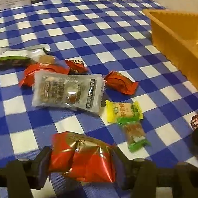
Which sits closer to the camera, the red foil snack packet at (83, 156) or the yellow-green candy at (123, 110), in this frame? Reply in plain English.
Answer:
Looking at the red foil snack packet at (83, 156) and the yellow-green candy at (123, 110), what sits nearer the lens is the red foil snack packet.
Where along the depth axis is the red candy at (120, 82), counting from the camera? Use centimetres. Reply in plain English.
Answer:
The red candy at (120, 82) has a depth from the camera of 26.8cm.
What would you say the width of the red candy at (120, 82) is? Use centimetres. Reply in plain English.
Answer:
The true width of the red candy at (120, 82) is 2.3cm.
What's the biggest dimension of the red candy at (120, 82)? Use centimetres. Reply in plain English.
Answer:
The physical length of the red candy at (120, 82) comes to roughly 4.7cm.
